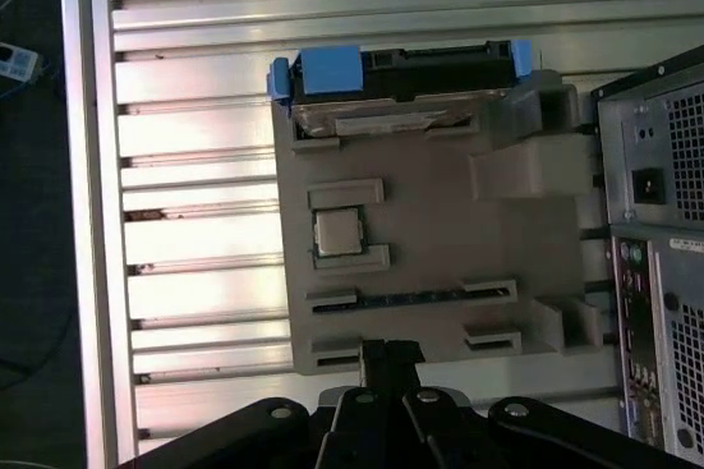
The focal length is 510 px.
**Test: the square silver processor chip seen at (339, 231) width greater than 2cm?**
yes

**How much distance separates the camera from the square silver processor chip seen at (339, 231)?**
35.9cm

